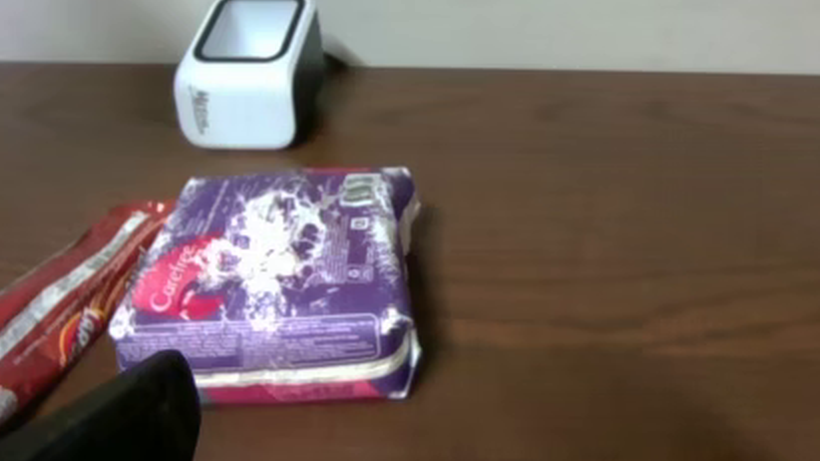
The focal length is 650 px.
**Does the TCP fall short of the red snack bar after 90 millimetres along its heading? Reply YES or NO.**
YES.

**Find the left/right offset of the red snack bar relative to the tips of the gripper. Report lengths in mm.**
left: 223

